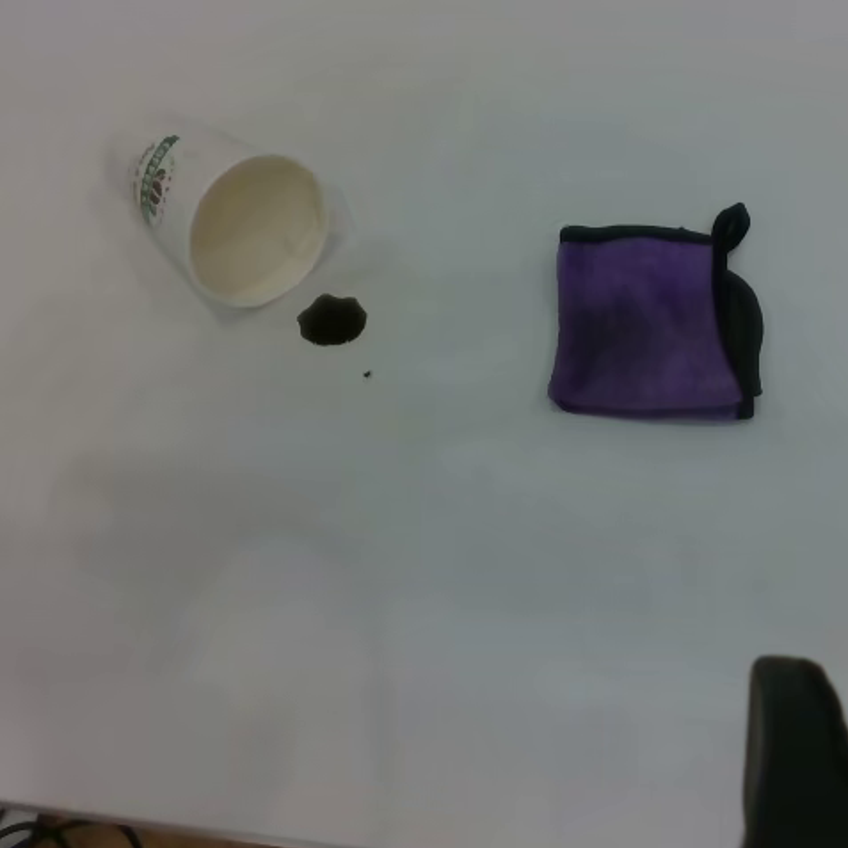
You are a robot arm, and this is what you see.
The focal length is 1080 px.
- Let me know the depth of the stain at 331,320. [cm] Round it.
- 61 centimeters
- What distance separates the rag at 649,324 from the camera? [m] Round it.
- 0.58 meters
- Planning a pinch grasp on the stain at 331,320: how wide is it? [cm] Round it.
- 4 centimeters
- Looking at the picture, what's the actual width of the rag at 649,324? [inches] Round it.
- 4 inches
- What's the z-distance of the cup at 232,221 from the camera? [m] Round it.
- 0.62 meters
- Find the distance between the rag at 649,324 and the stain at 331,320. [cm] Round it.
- 18 centimeters
